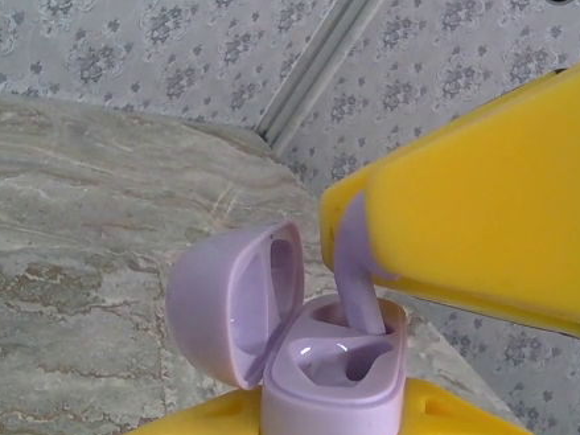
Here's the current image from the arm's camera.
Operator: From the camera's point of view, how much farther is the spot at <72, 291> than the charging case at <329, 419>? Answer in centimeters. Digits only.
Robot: 29
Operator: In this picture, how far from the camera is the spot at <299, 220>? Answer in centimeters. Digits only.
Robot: 62
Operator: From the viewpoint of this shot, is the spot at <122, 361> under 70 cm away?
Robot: yes
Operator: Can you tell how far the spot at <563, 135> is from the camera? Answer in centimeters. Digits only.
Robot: 6
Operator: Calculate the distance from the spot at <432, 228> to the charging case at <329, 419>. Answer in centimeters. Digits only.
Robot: 3
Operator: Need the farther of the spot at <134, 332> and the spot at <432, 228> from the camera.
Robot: spot at <134, 332>
